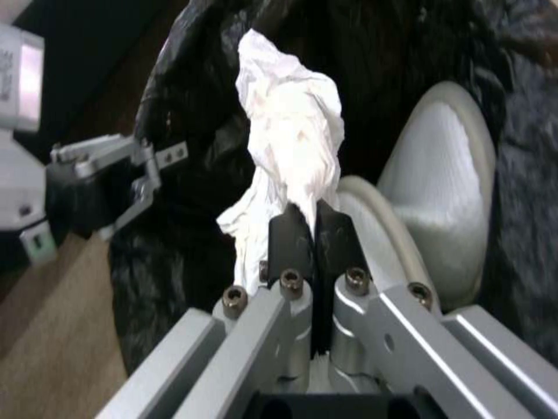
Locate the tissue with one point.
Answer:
(293, 139)

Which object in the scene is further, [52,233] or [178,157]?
[178,157]

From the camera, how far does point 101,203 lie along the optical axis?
0.20 meters

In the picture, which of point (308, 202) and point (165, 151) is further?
point (165, 151)

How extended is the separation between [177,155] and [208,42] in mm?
75

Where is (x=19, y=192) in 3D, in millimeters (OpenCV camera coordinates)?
(-156, -8, 170)

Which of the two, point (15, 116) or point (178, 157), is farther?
point (178, 157)

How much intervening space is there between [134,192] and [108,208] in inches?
1.01

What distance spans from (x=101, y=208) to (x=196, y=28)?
117 millimetres

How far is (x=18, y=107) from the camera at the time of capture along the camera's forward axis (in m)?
0.17

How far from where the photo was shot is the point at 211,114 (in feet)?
0.80

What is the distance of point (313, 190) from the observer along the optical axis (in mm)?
120

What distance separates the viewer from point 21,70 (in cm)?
17.4

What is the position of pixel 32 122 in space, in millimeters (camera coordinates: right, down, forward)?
(-158, -42, 180)

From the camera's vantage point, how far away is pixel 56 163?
0.20 metres

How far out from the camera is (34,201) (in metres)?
0.17

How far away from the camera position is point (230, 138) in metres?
0.26

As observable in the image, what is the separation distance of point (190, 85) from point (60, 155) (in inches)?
3.89
